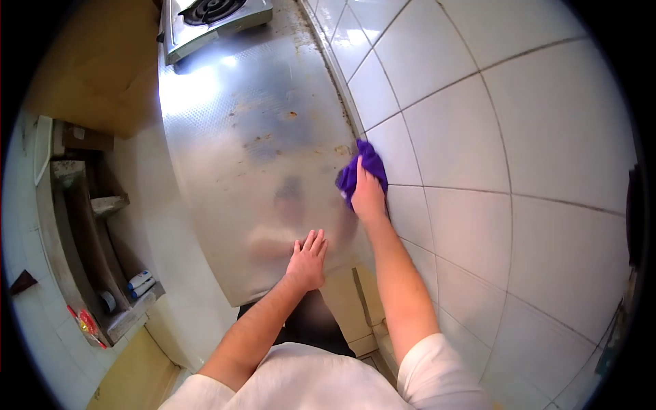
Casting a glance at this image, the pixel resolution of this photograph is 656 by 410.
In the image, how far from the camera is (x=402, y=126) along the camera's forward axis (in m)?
0.363

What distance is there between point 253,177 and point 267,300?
13.49 inches

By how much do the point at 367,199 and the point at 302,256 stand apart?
0.214m

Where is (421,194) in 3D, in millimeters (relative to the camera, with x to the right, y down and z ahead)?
(198, -44, 391)

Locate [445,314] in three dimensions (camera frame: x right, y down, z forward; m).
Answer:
(0.300, 0.240, 0.413)

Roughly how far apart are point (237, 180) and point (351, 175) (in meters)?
0.310

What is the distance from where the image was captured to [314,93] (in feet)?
1.735

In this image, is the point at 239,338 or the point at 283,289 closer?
the point at 239,338

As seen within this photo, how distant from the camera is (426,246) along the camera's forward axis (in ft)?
1.413

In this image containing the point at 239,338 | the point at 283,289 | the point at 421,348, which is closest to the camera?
the point at 421,348

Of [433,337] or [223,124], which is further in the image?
[223,124]

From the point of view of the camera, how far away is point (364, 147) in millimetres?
521

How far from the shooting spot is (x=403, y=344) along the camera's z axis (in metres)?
0.304

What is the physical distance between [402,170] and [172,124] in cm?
66.4

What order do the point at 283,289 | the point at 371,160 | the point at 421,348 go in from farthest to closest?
the point at 371,160, the point at 283,289, the point at 421,348

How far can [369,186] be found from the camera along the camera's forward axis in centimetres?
51.3

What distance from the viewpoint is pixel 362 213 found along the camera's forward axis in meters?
0.504

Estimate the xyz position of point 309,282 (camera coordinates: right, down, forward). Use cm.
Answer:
(-3.2, 15.4, 47.1)

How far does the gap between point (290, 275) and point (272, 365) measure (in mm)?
216

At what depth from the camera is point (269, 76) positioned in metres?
0.504

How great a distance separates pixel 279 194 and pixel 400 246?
0.773 meters

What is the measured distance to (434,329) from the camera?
0.983 ft
